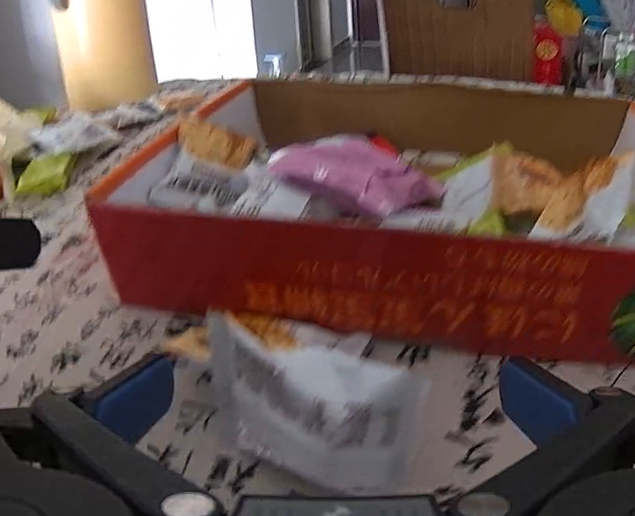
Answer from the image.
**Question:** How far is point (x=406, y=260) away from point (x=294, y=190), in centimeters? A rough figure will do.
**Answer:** 8 centimeters

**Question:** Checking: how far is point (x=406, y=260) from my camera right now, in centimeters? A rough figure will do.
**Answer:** 20 centimeters

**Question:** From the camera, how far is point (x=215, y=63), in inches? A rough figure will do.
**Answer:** 109 inches

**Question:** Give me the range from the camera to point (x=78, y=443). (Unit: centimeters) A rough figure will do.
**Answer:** 7 centimeters

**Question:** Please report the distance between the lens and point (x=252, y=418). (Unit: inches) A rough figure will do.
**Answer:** 7 inches

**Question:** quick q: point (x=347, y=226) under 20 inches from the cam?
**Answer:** yes

